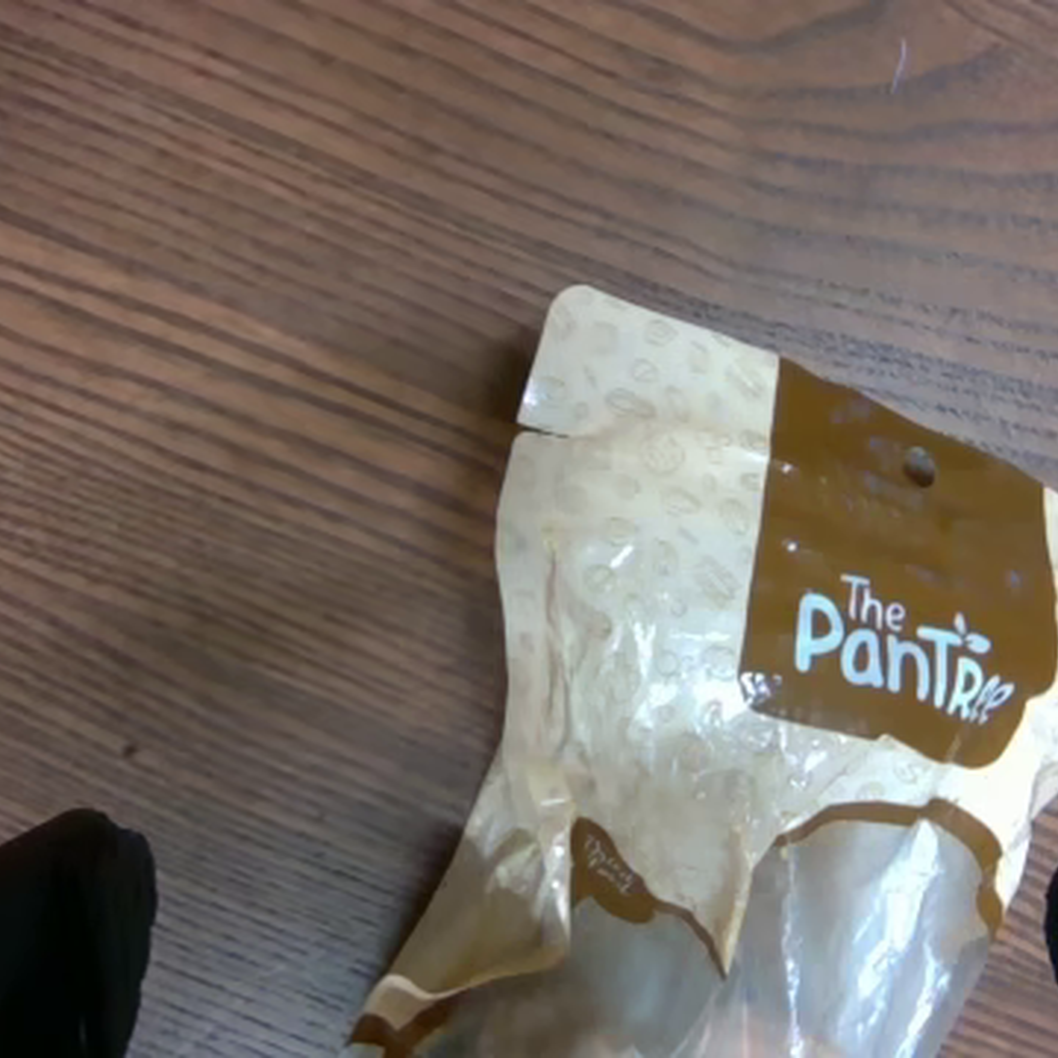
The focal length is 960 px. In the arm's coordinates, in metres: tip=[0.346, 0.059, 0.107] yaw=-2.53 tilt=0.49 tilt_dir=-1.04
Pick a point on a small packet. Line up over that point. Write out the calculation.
Small packet: pixel (833, 621)
Going straight down, the gripper lands at: (567, 745)
Gap right in the image: about 0.044 m
Gap up in the image: about 0.021 m
Image right, in the arm's axes = (cos(yaw), sin(yaw)) = (cos(-2.53), sin(-2.53)) = (-0.819, -0.574)
Image up, in the arm's axes = (-sin(yaw), cos(yaw)) = (0.574, -0.819)
Move = gap right * image right + gap up * image up = 0.044 * (-0.819, -0.574) + 0.021 * (0.574, -0.819) = (-0.024, -0.042) m
Target = tip + move = (0.346, 0.059) + (-0.024, -0.042) = (0.322, 0.017) m
Distance to move = sqrt((-0.024)^2 + (-0.042)^2) = 0.048 m
Lined up to begin with (within 0.02 m)? 0.048 >= 0.02, so no
